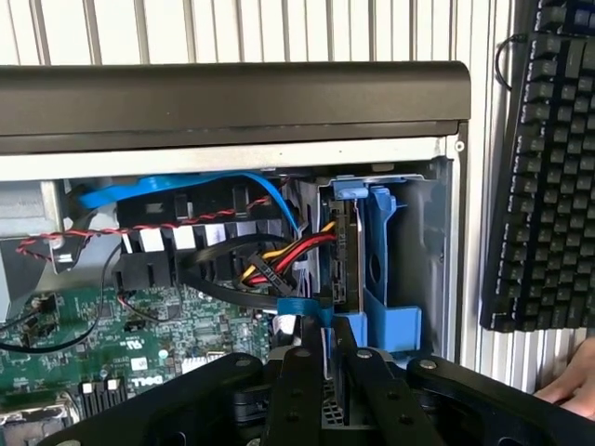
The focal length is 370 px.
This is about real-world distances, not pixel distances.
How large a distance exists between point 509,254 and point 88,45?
0.429m

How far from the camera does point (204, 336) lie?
0.338 meters

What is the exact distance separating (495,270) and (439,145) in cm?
24.9

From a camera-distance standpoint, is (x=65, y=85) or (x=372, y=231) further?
(x=372, y=231)

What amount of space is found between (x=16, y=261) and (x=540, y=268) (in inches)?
17.53

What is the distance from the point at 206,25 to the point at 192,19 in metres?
0.012

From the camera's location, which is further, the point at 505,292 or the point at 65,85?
the point at 505,292

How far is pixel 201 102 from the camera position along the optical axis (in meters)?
0.161

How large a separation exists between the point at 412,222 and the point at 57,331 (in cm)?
31.0

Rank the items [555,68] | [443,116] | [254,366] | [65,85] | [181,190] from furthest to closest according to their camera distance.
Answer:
1. [555,68]
2. [181,190]
3. [443,116]
4. [65,85]
5. [254,366]

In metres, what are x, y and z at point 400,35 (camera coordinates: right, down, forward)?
(0.096, -0.179, 0.339)

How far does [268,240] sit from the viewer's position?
24.2 centimetres

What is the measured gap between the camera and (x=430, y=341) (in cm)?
22.0

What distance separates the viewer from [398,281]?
0.262m

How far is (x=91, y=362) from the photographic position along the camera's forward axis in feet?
1.069

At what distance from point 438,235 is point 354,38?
0.217 meters

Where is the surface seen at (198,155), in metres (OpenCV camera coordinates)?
(-0.045, -0.032, 0.166)

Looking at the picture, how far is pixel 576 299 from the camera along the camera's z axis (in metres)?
0.382

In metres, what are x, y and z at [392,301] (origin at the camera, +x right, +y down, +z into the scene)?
(0.070, 0.055, 0.269)

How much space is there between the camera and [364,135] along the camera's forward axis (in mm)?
175

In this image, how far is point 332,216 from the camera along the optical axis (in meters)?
0.197

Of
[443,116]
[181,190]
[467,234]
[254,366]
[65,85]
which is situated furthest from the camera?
[467,234]

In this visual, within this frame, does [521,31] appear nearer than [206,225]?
No
